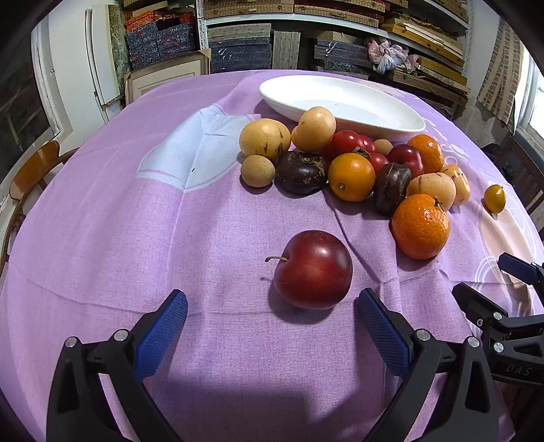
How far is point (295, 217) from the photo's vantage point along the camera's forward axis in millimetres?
148

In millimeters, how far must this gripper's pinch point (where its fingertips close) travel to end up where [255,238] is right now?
33

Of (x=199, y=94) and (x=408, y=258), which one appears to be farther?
(x=199, y=94)

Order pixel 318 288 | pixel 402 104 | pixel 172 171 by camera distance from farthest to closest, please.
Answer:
1. pixel 402 104
2. pixel 172 171
3. pixel 318 288

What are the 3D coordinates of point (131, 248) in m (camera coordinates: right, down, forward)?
(-0.096, 0.011, 0.118)

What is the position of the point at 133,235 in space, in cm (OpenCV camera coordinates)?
(-9.7, 0.3, 12.2)

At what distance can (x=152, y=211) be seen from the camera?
0.445 ft

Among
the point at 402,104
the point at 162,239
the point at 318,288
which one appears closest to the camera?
the point at 318,288

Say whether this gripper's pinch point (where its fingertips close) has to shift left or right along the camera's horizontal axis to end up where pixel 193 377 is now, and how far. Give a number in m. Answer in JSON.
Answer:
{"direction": "left", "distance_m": 0.042}

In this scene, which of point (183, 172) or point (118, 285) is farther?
point (183, 172)

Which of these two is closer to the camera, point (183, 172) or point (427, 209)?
point (427, 209)

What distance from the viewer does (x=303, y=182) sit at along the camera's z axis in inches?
5.90

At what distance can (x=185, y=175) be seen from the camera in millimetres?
173

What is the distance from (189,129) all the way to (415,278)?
0.248m

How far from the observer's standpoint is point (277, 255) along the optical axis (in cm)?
13.0

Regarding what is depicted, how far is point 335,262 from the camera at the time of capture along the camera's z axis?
9.0 cm

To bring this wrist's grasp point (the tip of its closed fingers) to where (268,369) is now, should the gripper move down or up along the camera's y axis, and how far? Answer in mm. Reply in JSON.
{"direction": "down", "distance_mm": 35}

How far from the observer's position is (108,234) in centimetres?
12.3

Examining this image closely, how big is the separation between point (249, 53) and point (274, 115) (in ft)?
3.968

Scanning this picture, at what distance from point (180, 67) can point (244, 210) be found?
54.61 inches

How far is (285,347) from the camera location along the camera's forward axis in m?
0.097

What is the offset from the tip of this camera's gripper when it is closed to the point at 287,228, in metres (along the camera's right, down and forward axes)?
(0.010, -0.037, 0.012)

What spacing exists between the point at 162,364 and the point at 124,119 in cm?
48.0

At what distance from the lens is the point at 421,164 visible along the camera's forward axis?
0.489 feet

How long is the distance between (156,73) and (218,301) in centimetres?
152.6

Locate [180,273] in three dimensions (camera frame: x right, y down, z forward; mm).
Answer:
(-59, 26, 122)

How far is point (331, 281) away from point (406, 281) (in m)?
0.068
